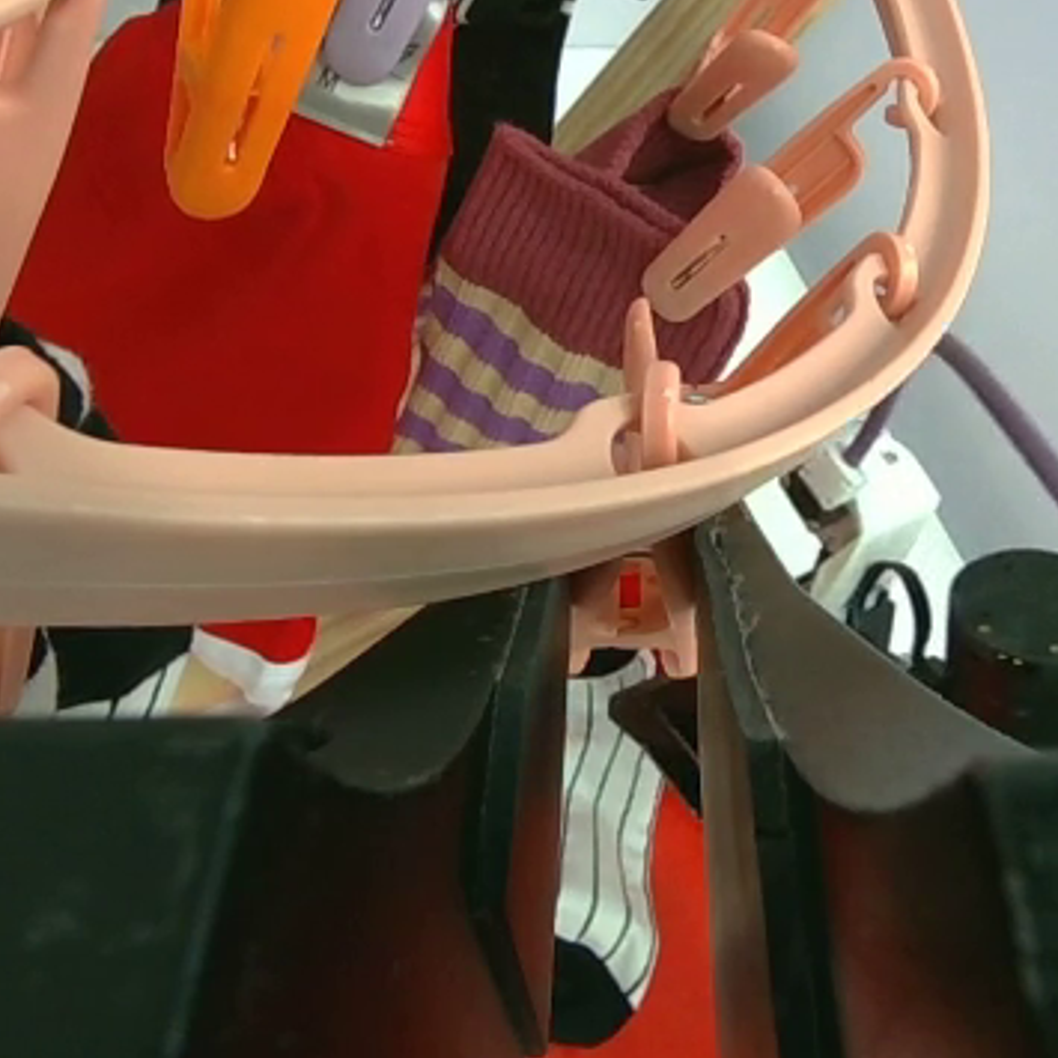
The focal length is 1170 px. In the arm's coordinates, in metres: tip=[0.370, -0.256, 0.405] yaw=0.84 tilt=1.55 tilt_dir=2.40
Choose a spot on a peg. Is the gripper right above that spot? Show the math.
Peg: pixel (630, 615)
Going straight down, the gripper lands at: (630, 521)
Error right in the image: about -0.002 m
Error up in the image: about -0.015 m
Image right, in the arm's axes = (cos(yaw), sin(yaw)) = (cos(0.84), sin(0.84)) = (0.667, 0.745)
Image up, in the arm's axes = (-sin(yaw), cos(yaw)) = (-0.745, 0.667)
Move = error right * image right + error up * image up = -0.002 * (0.667, 0.745) + (-0.015) * (-0.745, 0.667) = (0.010, -0.011) m
Target = tip + move = (0.370, -0.256) + (0.010, -0.011) = (0.380, -0.267) m
Length of the move = sqrt(0.010^2 + (-0.011)^2) = 0.015 m
Lined up (within 0.02 m)? 0.015 < 0.02, so yes
